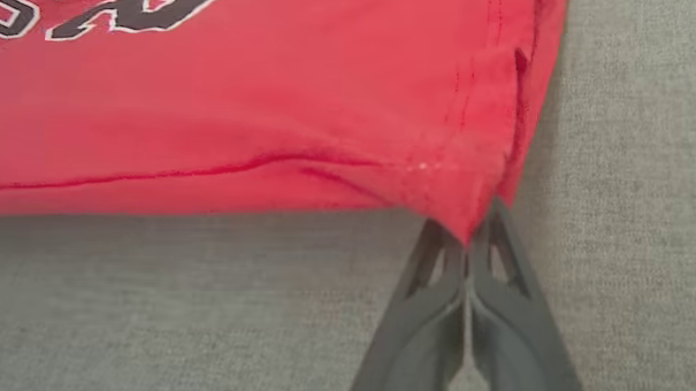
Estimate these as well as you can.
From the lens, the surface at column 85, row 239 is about 23.0 cm away.
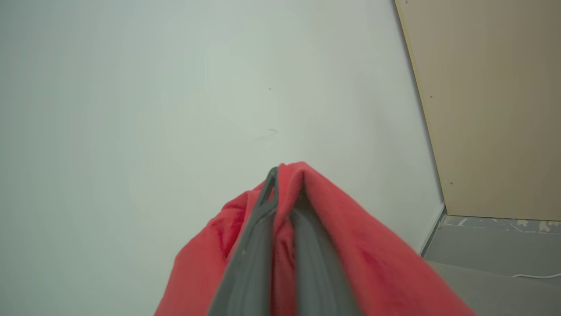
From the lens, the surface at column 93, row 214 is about 33.6 cm away.
